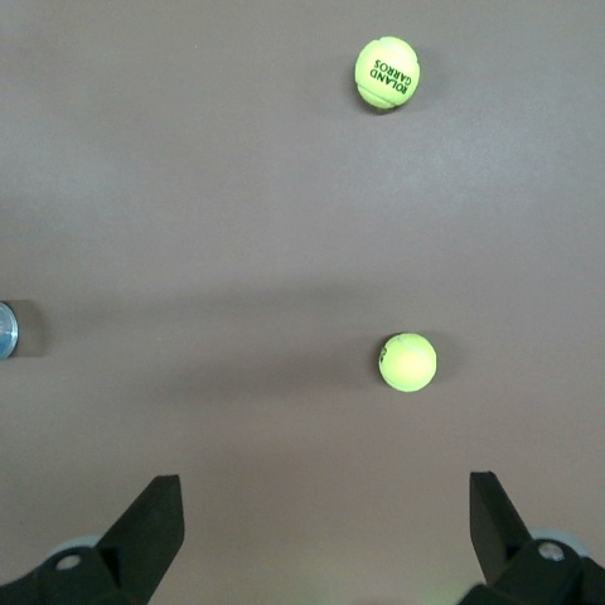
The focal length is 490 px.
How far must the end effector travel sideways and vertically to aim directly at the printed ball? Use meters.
0.044 to the right / 0.257 up
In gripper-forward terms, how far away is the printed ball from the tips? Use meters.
0.366
